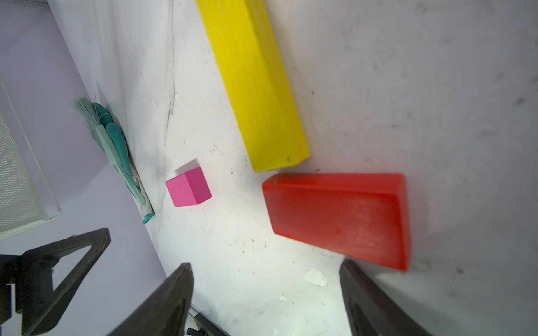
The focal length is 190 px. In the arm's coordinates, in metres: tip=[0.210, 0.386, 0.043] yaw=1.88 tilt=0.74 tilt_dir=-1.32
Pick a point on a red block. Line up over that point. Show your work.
Red block: at (342, 212)
Going straight down, the gripper lands at: (298, 239)
Offset right in the image ≈ 0.026 m
Offset up in the image ≈ 0.040 m
Image right, in the arm's axes = (cos(yaw), sin(yaw)) = (cos(1.88), sin(1.88)) = (-0.304, 0.953)
Image up, in the arm's axes = (-sin(yaw), cos(yaw)) = (-0.953, -0.304)
Move = offset right × image right + offset up × image up = 0.026 × (-0.304, 0.953) + 0.040 × (-0.953, -0.304) = (-0.046, 0.013) m
New position = tip + move = (0.210, 0.386) + (-0.046, 0.013) = (0.164, 0.399) m
Distance to move = √((-0.046)² + 0.013²) = 0.048 m
Lined up to begin with (within 0.02 m)? 0.048 ≥ 0.02, so no
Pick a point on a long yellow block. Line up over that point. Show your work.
Long yellow block: at (236, 20)
Going straight down, the gripper lands at: (298, 239)
Offset right in the image ≈ -0.030 m
Offset up in the image ≈ 0.104 m
Image right, in the arm's axes = (cos(yaw), sin(yaw)) = (cos(1.88), sin(1.88)) = (-0.304, 0.953)
Image up, in the arm's axes = (-sin(yaw), cos(yaw)) = (-0.953, -0.304)
Move = offset right × image right + offset up × image up = -0.030 × (-0.304, 0.953) + 0.104 × (-0.953, -0.304) = (-0.090, -0.060) m
New position = tip + move = (0.210, 0.386) + (-0.090, -0.060) = (0.120, 0.326) m
Distance to move = √((-0.090)² + (-0.060)²) = 0.108 m
Lined up to begin with (within 0.02 m)? 0.108 ≥ 0.02, so no
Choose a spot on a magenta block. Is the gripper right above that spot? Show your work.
Magenta block: at (187, 187)
Going straight down, the gripper lands at: (298, 239)
Offset right in the image ≈ -0.101 m
Offset up in the image ≈ 0.001 m
Image right, in the arm's axes = (cos(yaw), sin(yaw)) = (cos(1.88), sin(1.88)) = (-0.304, 0.953)
Image up, in the arm's axes = (-sin(yaw), cos(yaw)) = (-0.953, -0.304)
Move = offset right × image right + offset up × image up = -0.101 × (-0.304, 0.953) + 0.001 × (-0.953, -0.304) = (0.030, -0.097) m
New position = tip + move = (0.210, 0.386) + (0.030, -0.097) = (0.240, 0.289) m
Distance to move = √(0.030² + (-0.097)²) = 0.102 m
Lined up (within 0.02 m)? 0.102 ≥ 0.02, so no
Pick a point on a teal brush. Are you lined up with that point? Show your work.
Teal brush: at (83, 105)
Going straight down, the gripper lands at: (298, 239)
Offset right in the image ≈ -0.404 m
Offset up in the image ≈ 0.036 m
Image right, in the arm's axes = (cos(yaw), sin(yaw)) = (cos(1.88), sin(1.88)) = (-0.304, 0.953)
Image up, in the arm's axes = (-sin(yaw), cos(yaw)) = (-0.953, -0.304)
Move = offset right × image right + offset up × image up = -0.404 × (-0.304, 0.953) + 0.036 × (-0.953, -0.304) = (0.089, -0.396) m
New position = tip + move = (0.210, 0.386) + (0.089, -0.396) = (0.299, -0.010) m
Distance to move = √(0.089² + (-0.396)²) = 0.406 m
Lined up (within 0.02 m)? 0.406 ≥ 0.02, so no
